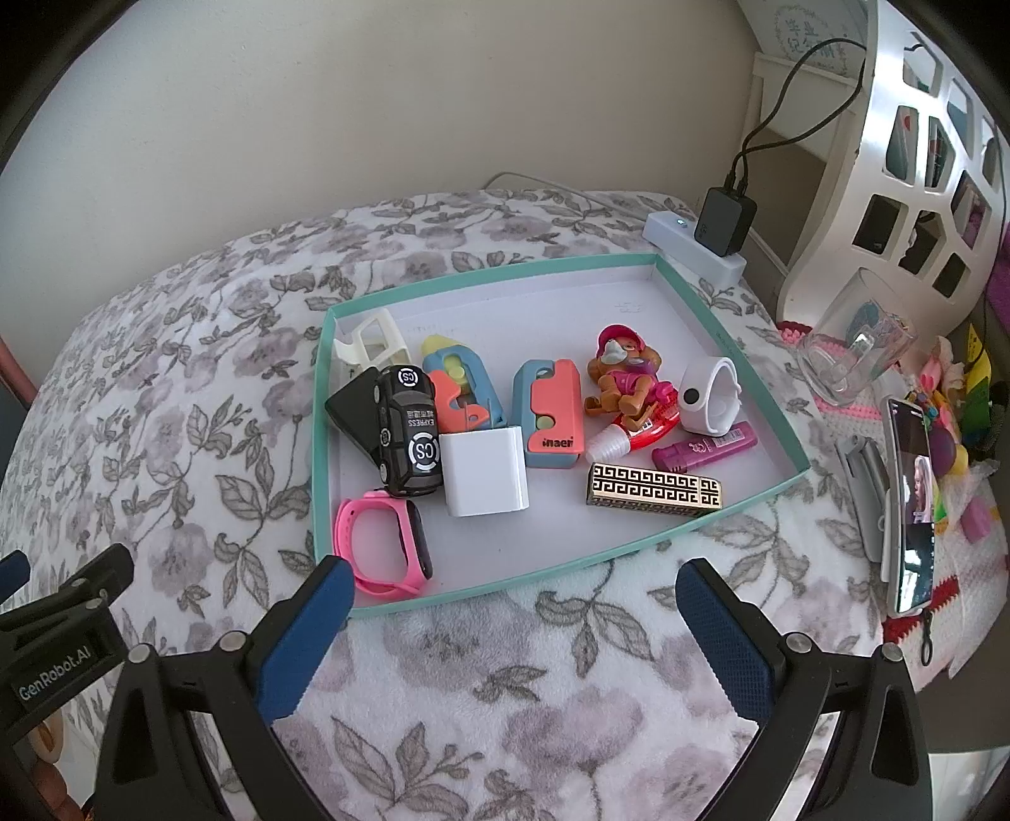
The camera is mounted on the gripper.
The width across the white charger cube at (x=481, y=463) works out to 41 millimetres.
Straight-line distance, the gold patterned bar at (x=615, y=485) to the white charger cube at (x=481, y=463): 74 millimetres.
